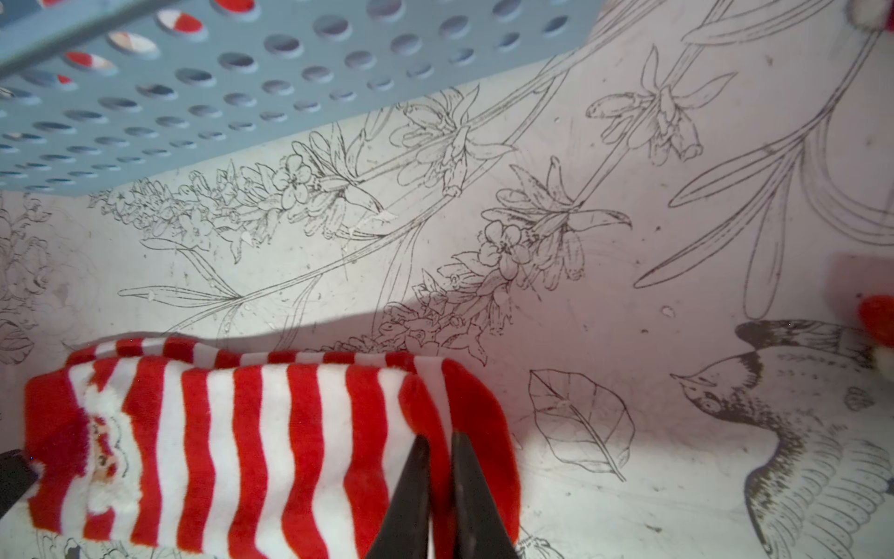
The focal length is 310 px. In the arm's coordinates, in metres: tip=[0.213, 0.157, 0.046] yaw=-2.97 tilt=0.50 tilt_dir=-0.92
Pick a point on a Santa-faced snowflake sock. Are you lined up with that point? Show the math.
Santa-faced snowflake sock: pixel (193, 447)
Where the gripper would land: (453, 424)
Error right in the image ~ -0.129 m
Error up in the image ~ -0.030 m
Image right, in the arm's axes = (cos(yaw), sin(yaw)) = (cos(-2.97), sin(-2.97)) = (-0.985, -0.171)
Image up, in the arm's axes = (-sin(yaw), cos(yaw)) = (0.171, -0.985)
Move = error right * image right + error up * image up = -0.129 * (-0.985, -0.171) + (-0.030) * (0.171, -0.985) = (0.122, 0.052) m
Goal = tip + move = (0.213, 0.157) + (0.122, 0.052) = (0.335, 0.209) m
Length of the move = sqrt(0.122**2 + 0.052**2) = 0.133 m
Lined up (within 0.02 m)? 0.133 >= 0.02, so no
